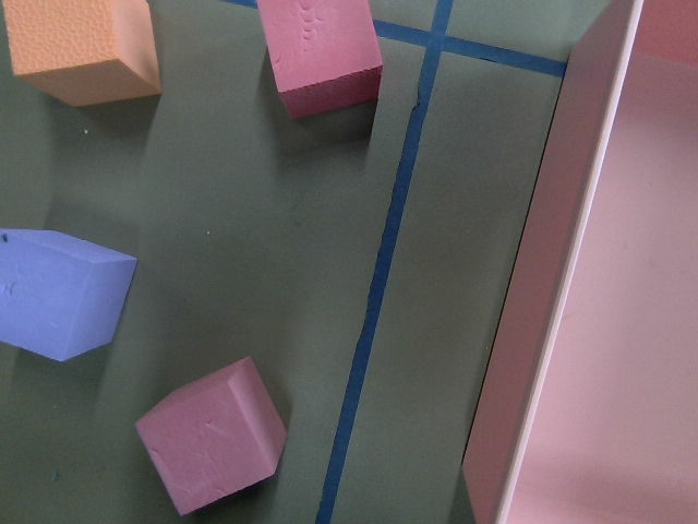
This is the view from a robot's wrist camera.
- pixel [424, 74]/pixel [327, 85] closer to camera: pixel [327, 85]
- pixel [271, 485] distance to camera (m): 0.342
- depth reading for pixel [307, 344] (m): 0.339
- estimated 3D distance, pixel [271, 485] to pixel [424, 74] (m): 0.293
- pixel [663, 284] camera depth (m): 0.333
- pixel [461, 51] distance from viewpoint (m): 0.332
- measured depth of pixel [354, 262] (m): 0.337
